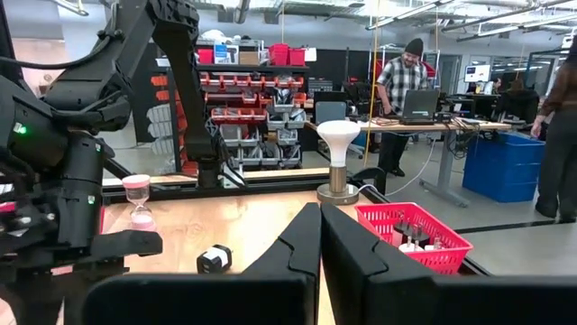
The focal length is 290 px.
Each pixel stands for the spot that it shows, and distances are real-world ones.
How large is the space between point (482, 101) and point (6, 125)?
17.406ft

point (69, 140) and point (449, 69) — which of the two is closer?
point (69, 140)

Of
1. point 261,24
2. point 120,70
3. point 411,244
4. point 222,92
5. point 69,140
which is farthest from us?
point 261,24

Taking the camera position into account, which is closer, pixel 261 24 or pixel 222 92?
pixel 222 92

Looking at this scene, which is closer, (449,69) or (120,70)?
(120,70)

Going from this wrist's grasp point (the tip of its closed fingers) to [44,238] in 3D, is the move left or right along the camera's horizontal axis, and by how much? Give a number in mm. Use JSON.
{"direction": "left", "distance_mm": 214}

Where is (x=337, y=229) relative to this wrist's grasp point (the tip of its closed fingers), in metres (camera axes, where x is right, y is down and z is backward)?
(0.002, -0.001, 0.030)

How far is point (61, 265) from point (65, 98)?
168mm

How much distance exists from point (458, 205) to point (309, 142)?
72.47 inches

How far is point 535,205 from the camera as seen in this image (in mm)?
2690

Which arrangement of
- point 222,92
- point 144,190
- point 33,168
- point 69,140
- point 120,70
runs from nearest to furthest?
1. point 33,168
2. point 69,140
3. point 120,70
4. point 144,190
5. point 222,92

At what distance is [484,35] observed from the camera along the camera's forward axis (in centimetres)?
465.5

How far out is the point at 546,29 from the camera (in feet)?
15.619

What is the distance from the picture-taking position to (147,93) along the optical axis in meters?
3.812

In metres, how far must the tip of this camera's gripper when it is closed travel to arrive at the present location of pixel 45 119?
0.280

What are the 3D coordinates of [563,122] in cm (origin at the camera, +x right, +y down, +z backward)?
(204.3, -31.0, -215.9)

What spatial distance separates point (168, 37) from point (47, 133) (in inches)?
11.94

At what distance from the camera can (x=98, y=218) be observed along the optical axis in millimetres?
278

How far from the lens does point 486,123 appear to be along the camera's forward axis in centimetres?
256.3

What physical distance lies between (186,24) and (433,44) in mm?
5370

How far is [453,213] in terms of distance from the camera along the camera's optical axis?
8.253 feet

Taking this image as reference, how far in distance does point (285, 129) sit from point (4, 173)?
207.7 cm

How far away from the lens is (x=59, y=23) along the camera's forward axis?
13.507 ft

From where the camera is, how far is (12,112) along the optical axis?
223mm

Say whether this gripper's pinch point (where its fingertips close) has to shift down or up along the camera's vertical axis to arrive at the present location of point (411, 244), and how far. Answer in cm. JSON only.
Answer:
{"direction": "down", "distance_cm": 9.8}

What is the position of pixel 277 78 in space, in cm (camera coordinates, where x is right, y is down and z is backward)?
(-9.6, -63.3, -217.8)

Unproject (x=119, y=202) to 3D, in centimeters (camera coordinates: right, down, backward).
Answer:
(-38.2, 8.7, -64.7)
